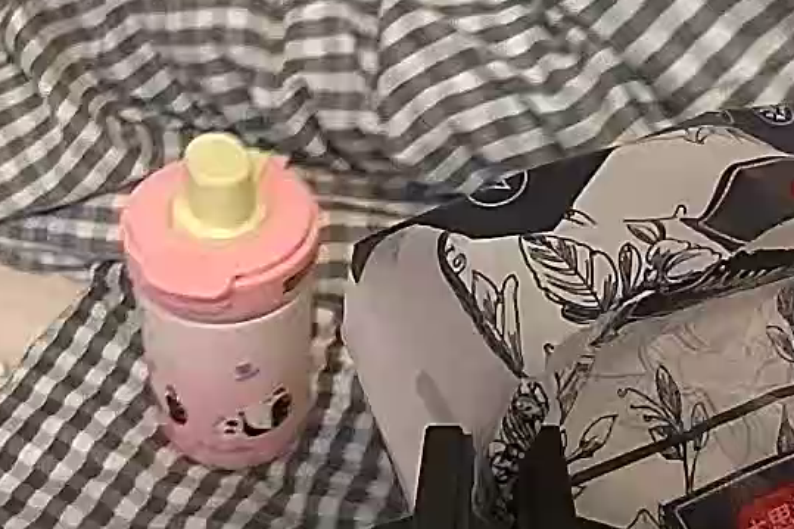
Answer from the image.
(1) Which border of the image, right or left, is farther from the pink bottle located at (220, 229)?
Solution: right
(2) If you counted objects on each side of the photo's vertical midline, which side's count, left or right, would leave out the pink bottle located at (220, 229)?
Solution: right
